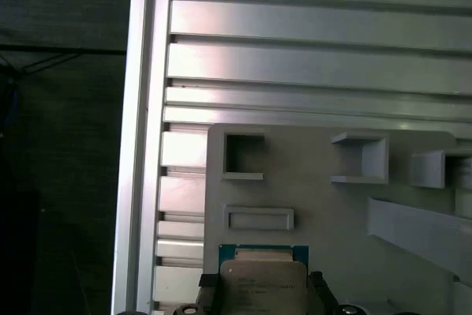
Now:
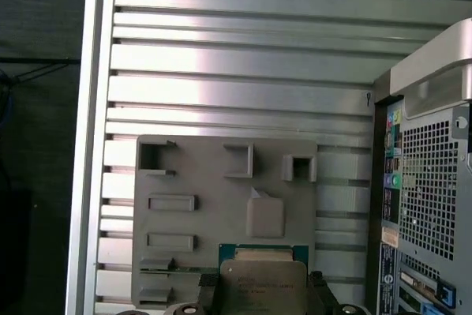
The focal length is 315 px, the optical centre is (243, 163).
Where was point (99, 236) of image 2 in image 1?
[155, 264]
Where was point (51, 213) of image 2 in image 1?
[60, 218]
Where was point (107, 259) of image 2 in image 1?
[165, 295]
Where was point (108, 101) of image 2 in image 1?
[167, 79]
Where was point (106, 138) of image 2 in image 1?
[163, 129]
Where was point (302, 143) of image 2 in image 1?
[438, 136]
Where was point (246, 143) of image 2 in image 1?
[379, 134]
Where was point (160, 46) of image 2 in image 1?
[240, 2]
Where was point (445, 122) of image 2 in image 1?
out of view
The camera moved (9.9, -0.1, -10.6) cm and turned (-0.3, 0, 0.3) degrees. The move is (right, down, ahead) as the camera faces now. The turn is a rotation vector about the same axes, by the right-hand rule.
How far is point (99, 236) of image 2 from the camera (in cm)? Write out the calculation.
In image 1: (155, 264)
Lens distortion: small
Corrected for the turn = (155, 264) rotated by (0.3, 0, -0.3) degrees = (156, 263)
Shift in x = 156 - 99 = 57 px
Pixels from centre = 156 - 243 = -87 px
Depth = (focal length × move right - pixels from centre × move ahead) / shift = (315 × 9.9 - (-87) × (-10.6)) / 57 = (3118.5 - 922.2) / 57 = 2196.3 / 57 = 38.5 cm
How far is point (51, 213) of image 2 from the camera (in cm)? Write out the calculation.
In image 1: (60, 218)
Lens distortion: small
Corrected for the turn = (60, 218) rotated by (0.3, 0, -0.3) degrees = (60, 217)
Shift in x = 60 - 51 = 9 px, too small to triangulate
Estimated depth ≈ 122.1 cm
